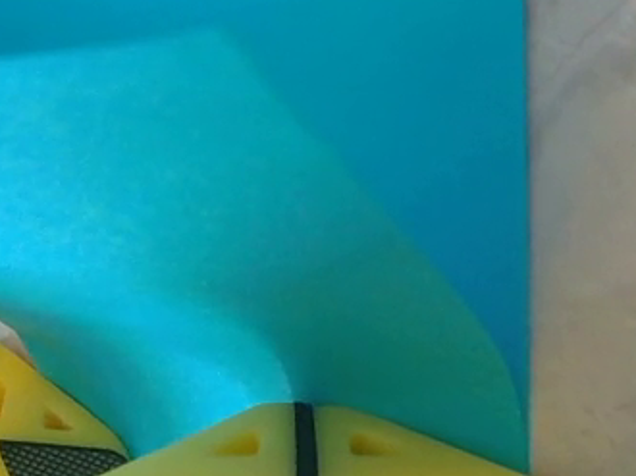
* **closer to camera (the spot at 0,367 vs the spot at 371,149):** the spot at 371,149
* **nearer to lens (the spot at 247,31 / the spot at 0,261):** the spot at 247,31
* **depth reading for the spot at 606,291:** 6 cm
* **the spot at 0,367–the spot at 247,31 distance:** 10 cm
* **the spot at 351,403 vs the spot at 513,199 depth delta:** 3 cm
